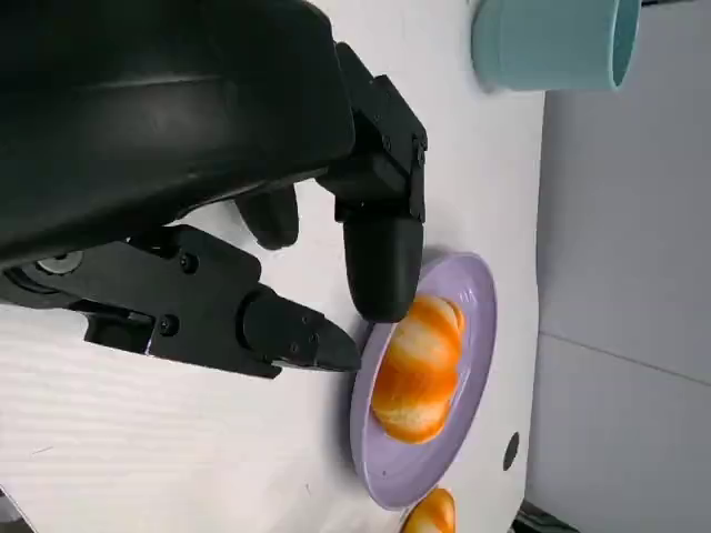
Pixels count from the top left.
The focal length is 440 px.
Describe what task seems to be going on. A robotic gripper seems to be picking up or placing bread on a plate.
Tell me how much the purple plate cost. I can't tell the plate's price from a photo.
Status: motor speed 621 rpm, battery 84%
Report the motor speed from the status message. The motor speed is 621 rpm.
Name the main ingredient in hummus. Chickpeas
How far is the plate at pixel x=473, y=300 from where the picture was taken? About 39.2cm from the camera.
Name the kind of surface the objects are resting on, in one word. Table
